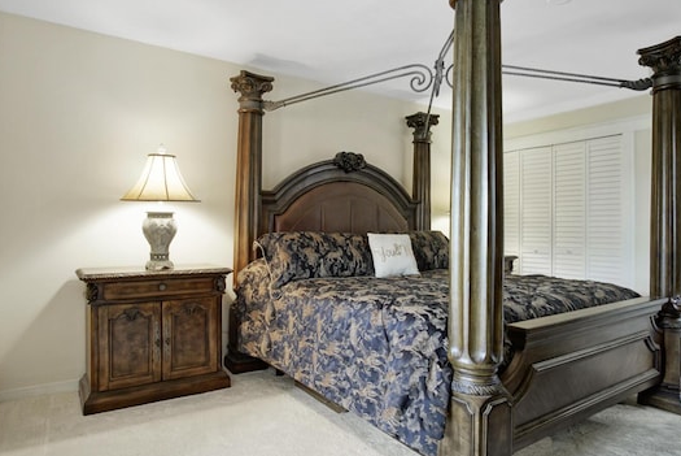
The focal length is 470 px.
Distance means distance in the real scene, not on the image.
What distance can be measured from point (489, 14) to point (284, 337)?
7.11ft

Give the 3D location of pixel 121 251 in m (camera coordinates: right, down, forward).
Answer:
(-1.58, 0.17, 3.48)

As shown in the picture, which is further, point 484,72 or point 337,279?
point 337,279

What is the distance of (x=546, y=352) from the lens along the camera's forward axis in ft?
6.97

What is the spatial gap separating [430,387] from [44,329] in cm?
269

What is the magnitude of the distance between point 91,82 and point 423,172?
10.0 ft

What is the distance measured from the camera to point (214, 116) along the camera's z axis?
383cm

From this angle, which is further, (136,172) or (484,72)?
(136,172)

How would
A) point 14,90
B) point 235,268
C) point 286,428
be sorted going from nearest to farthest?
point 286,428 < point 14,90 < point 235,268

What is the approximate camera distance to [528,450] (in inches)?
92.5

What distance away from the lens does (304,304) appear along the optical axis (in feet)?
9.34

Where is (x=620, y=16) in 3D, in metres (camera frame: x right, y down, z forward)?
(1.78, -1.34, 2.86)

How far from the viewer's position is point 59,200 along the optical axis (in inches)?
129

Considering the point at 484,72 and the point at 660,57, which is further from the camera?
the point at 660,57

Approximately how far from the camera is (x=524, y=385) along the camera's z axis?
6.66ft

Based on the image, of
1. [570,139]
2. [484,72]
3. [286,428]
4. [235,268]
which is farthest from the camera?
[570,139]

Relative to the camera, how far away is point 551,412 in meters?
2.16

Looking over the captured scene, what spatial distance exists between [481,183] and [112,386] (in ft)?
8.29

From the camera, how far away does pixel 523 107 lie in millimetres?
5088

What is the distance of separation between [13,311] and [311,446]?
2.16 meters

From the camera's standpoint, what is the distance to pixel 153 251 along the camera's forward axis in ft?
10.7

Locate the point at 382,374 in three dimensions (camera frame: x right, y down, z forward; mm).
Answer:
(194, 676, 2153)

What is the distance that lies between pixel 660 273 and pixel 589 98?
95.6 inches
